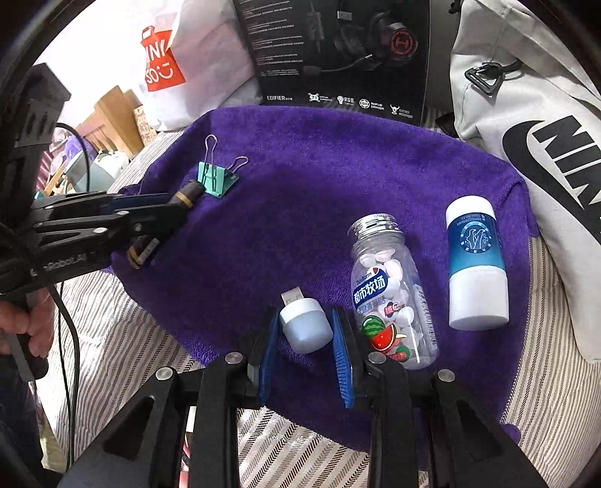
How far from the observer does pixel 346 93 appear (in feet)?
0.686

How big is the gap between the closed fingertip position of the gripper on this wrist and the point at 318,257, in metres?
0.040

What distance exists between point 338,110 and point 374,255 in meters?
0.143

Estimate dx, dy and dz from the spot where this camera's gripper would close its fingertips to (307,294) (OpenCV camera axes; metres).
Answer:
(0.000, -0.013, 0.007)

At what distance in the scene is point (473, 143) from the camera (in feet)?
0.516

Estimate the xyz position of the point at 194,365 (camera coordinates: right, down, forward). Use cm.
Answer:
(-7.5, 7.4, 13.0)

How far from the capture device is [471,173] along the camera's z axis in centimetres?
13.8

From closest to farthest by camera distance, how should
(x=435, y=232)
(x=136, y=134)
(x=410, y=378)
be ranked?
(x=410, y=378) → (x=435, y=232) → (x=136, y=134)

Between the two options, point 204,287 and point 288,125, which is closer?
point 204,287

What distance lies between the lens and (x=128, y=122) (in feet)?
1.707

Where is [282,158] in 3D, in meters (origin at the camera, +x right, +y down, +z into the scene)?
(-0.021, -0.089, 0.199)

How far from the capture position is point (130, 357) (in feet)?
0.449

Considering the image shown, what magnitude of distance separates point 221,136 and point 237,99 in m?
0.085

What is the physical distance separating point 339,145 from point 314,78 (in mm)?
109

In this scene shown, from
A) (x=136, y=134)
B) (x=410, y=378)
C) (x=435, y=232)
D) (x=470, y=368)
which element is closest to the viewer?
(x=410, y=378)

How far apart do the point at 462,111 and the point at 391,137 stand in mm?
90

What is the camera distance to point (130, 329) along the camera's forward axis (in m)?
0.149

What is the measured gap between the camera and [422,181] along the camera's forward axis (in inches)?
6.32

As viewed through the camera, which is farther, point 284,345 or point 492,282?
point 284,345

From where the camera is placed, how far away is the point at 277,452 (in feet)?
0.316

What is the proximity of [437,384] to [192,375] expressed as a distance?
0.289 feet

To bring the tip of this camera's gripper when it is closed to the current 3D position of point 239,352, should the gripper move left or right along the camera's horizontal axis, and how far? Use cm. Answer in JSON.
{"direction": "left", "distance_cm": 2.7}

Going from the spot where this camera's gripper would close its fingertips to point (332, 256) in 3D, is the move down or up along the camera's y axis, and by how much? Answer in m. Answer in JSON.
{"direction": "up", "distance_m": 0.036}

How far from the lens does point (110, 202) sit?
0.393 feet

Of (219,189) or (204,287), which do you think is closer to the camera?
(204,287)

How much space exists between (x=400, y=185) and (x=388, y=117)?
0.113 meters

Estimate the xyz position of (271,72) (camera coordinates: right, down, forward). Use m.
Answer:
(-0.043, -0.228, 0.219)
